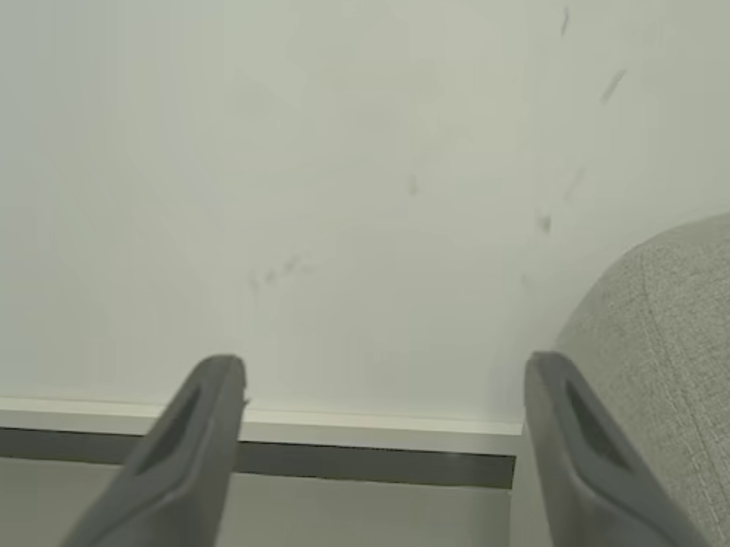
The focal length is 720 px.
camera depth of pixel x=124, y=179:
511 mm
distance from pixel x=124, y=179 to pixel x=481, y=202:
245 mm
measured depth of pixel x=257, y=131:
476 mm
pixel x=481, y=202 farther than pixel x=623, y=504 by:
400 mm
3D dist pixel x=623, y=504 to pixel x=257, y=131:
430 mm
